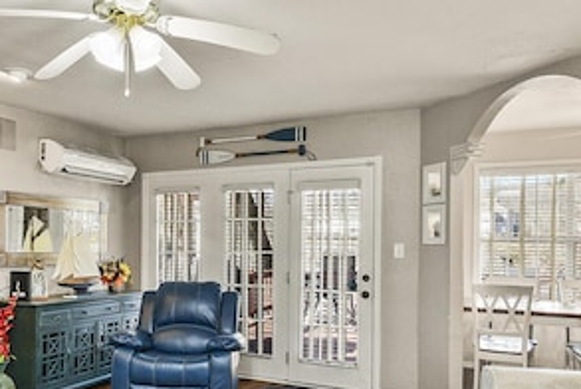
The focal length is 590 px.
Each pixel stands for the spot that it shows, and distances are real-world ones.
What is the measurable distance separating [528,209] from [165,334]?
14.3 feet

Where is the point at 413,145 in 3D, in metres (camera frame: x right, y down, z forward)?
(0.98, -0.37, 5.35)

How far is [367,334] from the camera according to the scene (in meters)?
5.28

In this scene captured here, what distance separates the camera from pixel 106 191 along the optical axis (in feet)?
19.5

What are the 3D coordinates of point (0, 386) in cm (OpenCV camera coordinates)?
(-214, 141, 391)

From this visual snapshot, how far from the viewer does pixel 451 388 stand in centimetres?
475

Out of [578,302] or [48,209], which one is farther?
[578,302]

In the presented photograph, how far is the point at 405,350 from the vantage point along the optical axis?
5151 mm

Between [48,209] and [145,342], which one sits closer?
[145,342]

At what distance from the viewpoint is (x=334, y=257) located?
5502mm

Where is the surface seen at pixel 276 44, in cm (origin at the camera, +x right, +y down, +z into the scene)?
(-8, -63, 267)

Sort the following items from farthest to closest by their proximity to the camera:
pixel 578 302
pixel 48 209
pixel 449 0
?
pixel 578 302, pixel 48 209, pixel 449 0

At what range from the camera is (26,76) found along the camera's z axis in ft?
12.8

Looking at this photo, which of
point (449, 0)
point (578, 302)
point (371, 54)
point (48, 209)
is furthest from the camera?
point (578, 302)

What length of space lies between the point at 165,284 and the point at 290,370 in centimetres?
157

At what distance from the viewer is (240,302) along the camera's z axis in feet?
18.8

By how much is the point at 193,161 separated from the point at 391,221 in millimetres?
2039

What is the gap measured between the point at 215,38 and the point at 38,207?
9.98 feet

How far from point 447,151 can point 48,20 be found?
3188 mm

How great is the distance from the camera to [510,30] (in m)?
3.58

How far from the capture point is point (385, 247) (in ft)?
17.5

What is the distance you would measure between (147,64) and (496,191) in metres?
5.09

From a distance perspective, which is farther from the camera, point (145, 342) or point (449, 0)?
point (145, 342)
